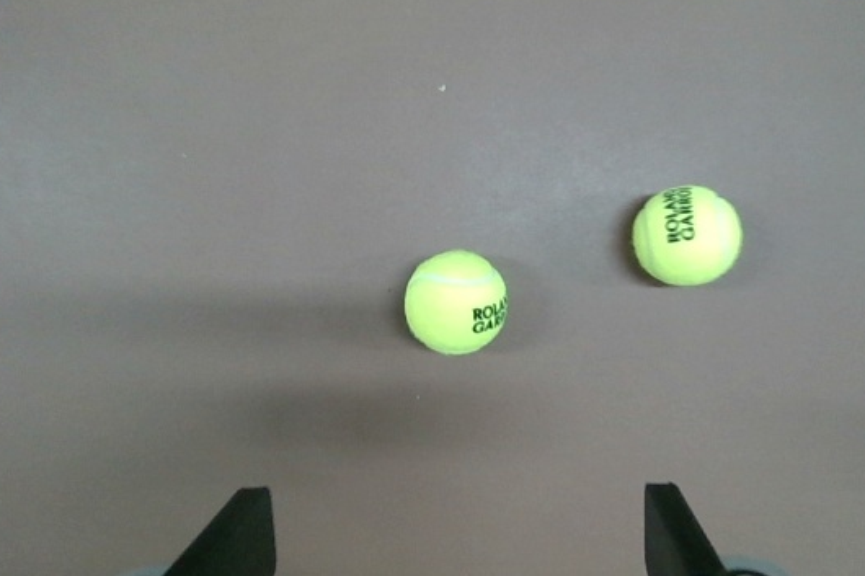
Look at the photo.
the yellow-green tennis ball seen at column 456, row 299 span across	6.4 centimeters
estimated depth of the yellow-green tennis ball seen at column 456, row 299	38.8 centimeters
